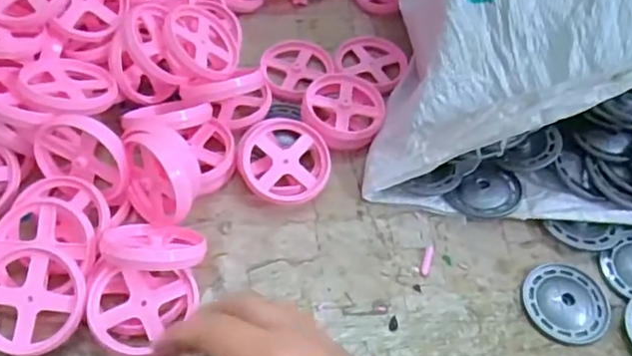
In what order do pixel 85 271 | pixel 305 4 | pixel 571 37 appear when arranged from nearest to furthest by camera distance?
1. pixel 85 271
2. pixel 571 37
3. pixel 305 4

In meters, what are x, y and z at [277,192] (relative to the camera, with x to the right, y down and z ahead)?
(-0.028, 0.011, 0.428)

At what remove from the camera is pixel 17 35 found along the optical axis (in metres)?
0.428

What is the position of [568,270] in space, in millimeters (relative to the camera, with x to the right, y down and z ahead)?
(177, 65, 414)

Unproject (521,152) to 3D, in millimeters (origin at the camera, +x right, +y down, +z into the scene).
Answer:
(161, -20, 463)

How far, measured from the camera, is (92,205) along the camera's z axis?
0.403 meters

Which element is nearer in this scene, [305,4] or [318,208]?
[318,208]

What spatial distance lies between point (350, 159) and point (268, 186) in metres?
0.077

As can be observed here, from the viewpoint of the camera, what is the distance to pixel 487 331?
1.271 ft

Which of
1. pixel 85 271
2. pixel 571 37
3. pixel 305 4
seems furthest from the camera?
pixel 305 4

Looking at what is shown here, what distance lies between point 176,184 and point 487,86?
22.7cm

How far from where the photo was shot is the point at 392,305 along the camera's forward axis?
0.394 meters

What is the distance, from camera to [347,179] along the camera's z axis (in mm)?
455

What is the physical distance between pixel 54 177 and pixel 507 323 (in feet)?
1.052

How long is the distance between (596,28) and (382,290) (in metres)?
0.234

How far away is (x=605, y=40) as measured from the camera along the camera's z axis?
0.405m

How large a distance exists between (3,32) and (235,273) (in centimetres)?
23.7

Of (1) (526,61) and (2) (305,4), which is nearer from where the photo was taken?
(1) (526,61)

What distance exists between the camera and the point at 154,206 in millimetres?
411

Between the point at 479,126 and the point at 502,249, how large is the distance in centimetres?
9.4

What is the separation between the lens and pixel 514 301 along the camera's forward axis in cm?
40.0

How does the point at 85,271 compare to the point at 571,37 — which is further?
the point at 571,37

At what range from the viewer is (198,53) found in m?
0.465
